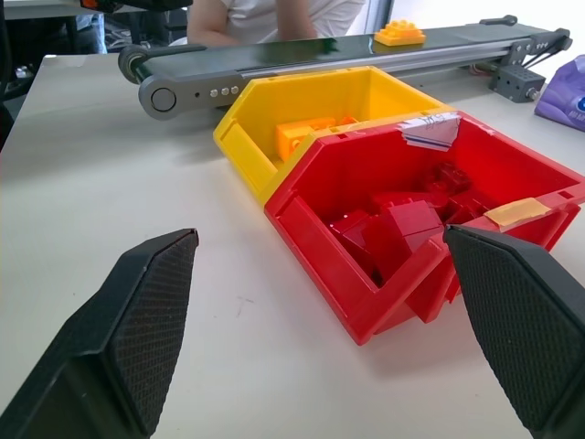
Q: Sanity check: how long is the block at column 400, row 32 really?
A. 8.4 in B. 2.6 in C. 4.7 in D. 15.3 in
A: B
